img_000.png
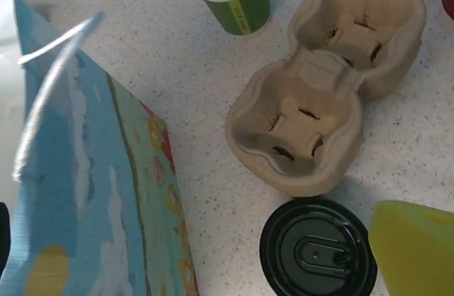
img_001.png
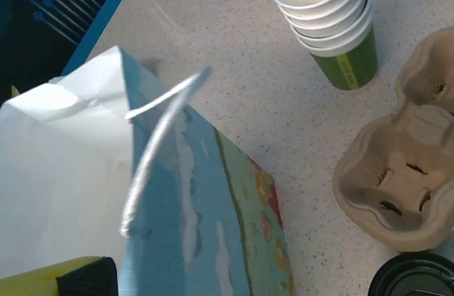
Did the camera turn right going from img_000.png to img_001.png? No
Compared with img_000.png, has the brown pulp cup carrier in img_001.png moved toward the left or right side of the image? Right
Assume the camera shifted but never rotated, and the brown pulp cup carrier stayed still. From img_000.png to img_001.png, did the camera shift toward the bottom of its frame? No
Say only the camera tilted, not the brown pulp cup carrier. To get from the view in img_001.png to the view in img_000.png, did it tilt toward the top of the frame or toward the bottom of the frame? Toward the bottom of the frame
